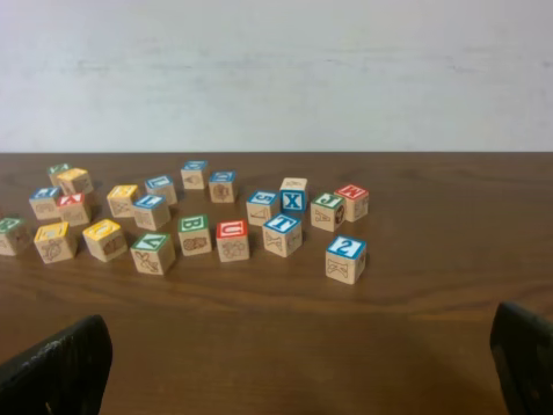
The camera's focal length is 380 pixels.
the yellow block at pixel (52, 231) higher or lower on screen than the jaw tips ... Higher
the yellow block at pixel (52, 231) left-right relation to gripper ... Left
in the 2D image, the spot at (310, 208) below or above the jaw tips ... Above
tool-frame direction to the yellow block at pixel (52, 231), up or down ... Down
